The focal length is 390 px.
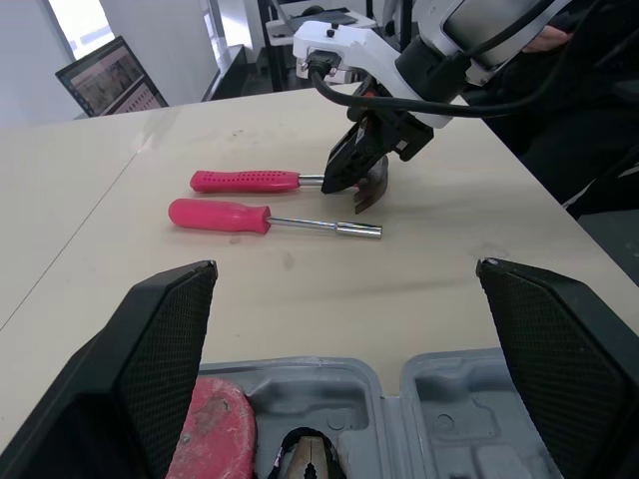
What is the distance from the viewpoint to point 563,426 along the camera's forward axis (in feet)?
0.224

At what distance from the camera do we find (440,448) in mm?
158

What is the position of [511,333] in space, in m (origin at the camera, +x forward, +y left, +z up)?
(0.086, -0.043, -0.021)

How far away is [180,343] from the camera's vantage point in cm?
7.6

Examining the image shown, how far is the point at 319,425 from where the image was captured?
17.5 centimetres

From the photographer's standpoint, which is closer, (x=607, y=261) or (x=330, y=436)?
(x=330, y=436)

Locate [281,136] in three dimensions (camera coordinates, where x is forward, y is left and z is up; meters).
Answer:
(0.448, 0.041, 0.119)

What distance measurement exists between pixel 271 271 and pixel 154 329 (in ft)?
0.676

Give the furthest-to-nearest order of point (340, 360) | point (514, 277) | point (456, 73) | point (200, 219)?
point (200, 219) → point (456, 73) → point (340, 360) → point (514, 277)

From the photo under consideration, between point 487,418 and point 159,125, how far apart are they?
538 mm

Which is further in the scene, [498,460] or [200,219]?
[200,219]

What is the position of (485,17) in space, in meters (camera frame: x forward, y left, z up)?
(0.217, -0.096, 0.126)

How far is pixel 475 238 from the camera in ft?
0.882

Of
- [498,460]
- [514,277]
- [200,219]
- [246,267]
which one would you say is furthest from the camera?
[200,219]

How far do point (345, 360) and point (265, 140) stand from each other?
0.319 meters

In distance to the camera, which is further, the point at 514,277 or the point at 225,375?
the point at 225,375

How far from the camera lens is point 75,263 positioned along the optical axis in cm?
31.2

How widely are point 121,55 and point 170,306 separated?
1.064 metres

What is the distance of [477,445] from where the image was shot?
0.157 metres

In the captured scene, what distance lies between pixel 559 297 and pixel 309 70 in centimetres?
22.6

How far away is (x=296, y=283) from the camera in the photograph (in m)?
0.259

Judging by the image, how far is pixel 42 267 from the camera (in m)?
0.314

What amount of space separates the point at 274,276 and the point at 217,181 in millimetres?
142
